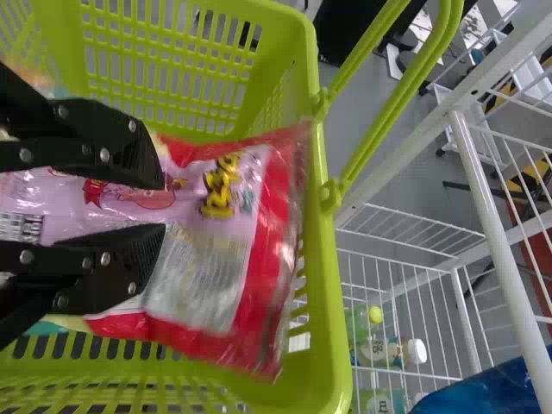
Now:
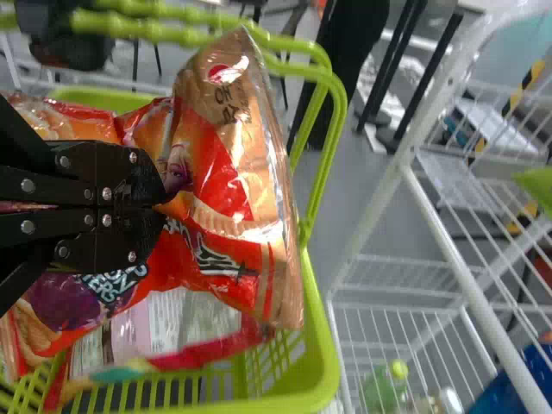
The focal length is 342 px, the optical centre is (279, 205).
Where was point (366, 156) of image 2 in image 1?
[382, 82]
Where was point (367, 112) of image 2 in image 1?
[394, 32]
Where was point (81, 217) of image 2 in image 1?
on the gripper
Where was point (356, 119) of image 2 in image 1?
[380, 37]
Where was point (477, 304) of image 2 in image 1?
[517, 313]
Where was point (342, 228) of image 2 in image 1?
[341, 156]
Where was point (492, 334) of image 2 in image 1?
[530, 353]
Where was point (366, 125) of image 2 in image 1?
[389, 46]
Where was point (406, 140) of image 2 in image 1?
[468, 80]
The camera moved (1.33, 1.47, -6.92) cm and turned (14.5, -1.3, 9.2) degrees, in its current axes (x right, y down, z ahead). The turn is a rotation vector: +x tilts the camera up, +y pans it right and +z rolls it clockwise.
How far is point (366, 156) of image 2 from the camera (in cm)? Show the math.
Same point in image 1: (382, 82)
Lens distortion: small
Without the rotation = (382, 82) rotated by (-14.5, 1.3, -9.2) degrees = (371, 158)
Disparity in x = 371 - 366 = 5 px, too small to triangulate
Depth by eye ≈ 234.4 cm
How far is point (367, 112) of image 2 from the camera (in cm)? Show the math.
Same point in image 1: (394, 32)
Lens distortion: small
Without the rotation = (394, 32) rotated by (-14.5, 1.3, -9.2) degrees = (371, 114)
Disparity in x = 371 - 367 = 4 px, too small to triangulate
Depth by eye ≈ 256.9 cm
